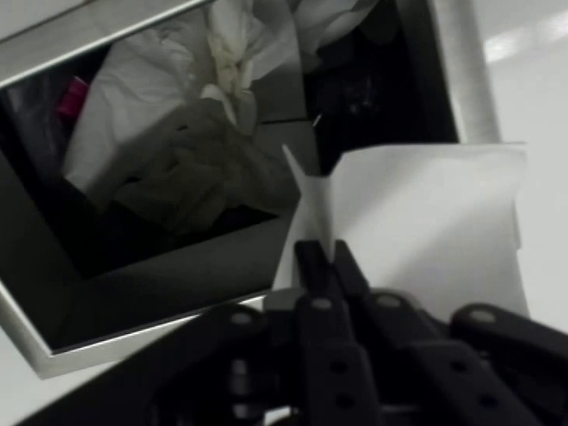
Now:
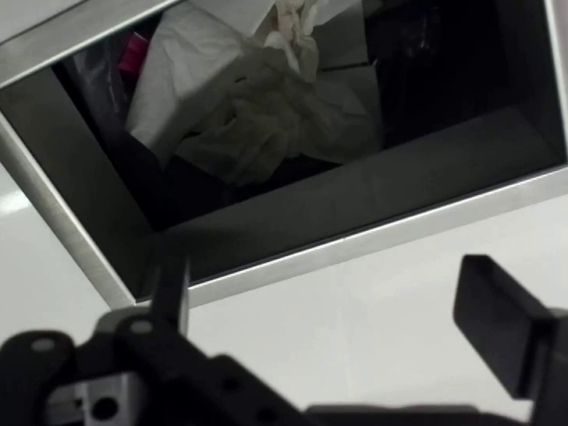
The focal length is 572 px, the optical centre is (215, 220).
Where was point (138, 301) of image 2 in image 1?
[55, 353]
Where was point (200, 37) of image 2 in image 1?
[142, 84]
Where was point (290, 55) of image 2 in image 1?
[228, 107]
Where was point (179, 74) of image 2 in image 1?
[119, 120]
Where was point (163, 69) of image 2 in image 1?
[102, 115]
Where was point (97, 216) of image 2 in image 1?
[14, 263]
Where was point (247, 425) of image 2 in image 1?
on the gripper
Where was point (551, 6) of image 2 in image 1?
[450, 76]
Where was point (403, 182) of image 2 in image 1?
hidden
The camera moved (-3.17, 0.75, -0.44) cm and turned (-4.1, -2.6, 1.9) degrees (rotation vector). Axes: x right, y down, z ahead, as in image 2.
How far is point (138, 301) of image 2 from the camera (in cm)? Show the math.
In image 1: (55, 353)
Lens distortion: small
Corrected for the turn = (55, 353) rotated by (4.1, 2.6, -1.9) degrees = (88, 314)
Disparity in x = 88 - 138 = -50 px
Pixels from centre = 88 - 215 = -127 px
Depth = (focal length · move right - pixels from centre · move ahead) / disparity = (572 · (-3.17) - (-127) · (-0.44)) / (-50) = (-1813.24 - 55.88) / (-50) = -1869.12 / (-50) = 37.4 cm
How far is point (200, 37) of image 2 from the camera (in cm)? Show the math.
In image 1: (142, 84)
Lens distortion: small
Corrected for the turn = (142, 84) rotated by (4.1, 2.6, -1.9) degrees = (162, 43)
Disparity in x = 162 - 200 = -38 px
Pixels from centre = 162 - 215 = -53 px
Depth = (focal length · move right - pixels from centre · move ahead) / disparity = (572 · (-3.17) - (-53) · (-0.44)) / (-38) = (-1813.24 - 23.32) / (-38) = -1836.56 / (-38) = 48.3 cm
